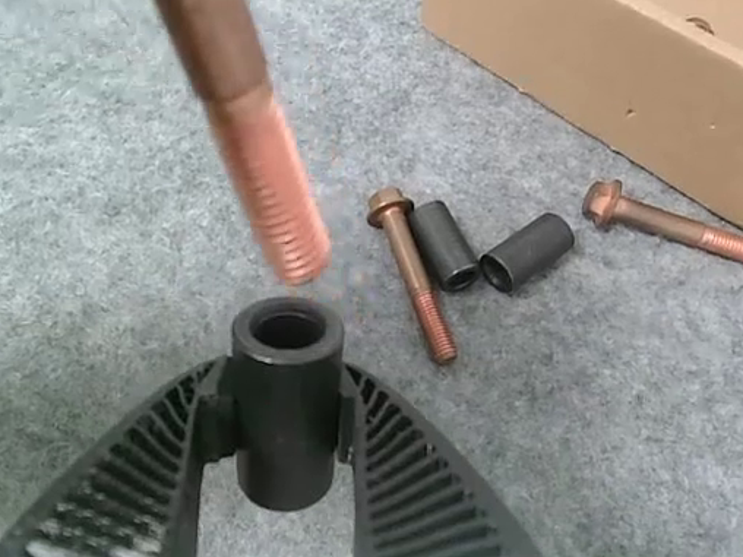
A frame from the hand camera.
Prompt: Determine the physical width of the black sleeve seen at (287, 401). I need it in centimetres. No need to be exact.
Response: 2

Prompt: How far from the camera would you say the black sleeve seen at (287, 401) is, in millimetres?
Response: 113

